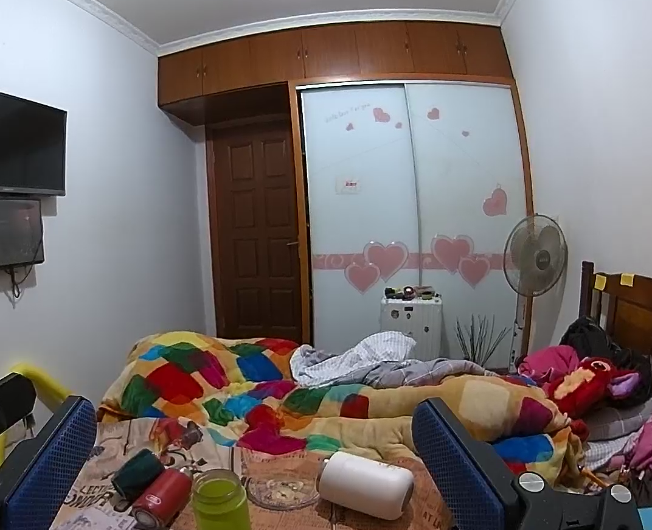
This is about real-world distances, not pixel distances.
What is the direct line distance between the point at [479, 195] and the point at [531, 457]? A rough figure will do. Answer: 1.9 meters
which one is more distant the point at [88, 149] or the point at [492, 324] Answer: The point at [492, 324]
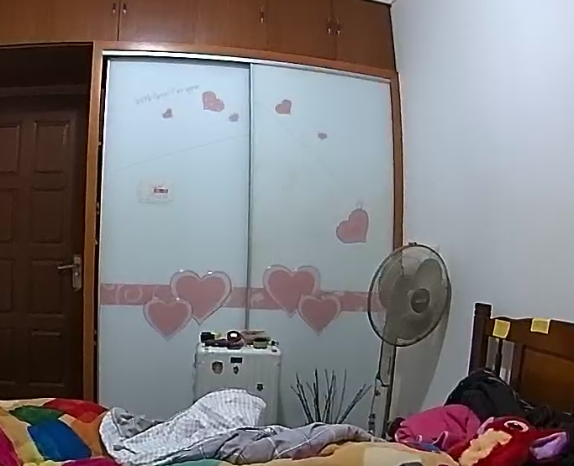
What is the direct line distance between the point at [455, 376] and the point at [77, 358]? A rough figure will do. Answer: 2.1 meters
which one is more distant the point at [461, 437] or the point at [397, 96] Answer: The point at [397, 96]
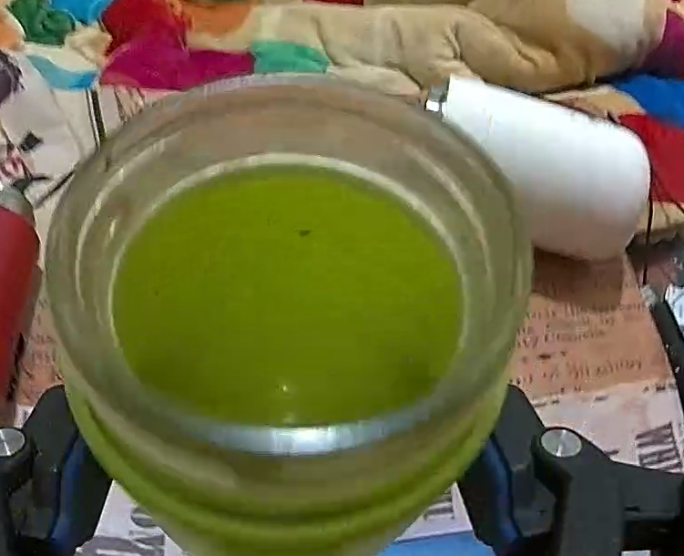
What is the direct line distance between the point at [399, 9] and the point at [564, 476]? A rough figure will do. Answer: 0.6 meters
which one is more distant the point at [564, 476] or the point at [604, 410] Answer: The point at [604, 410]
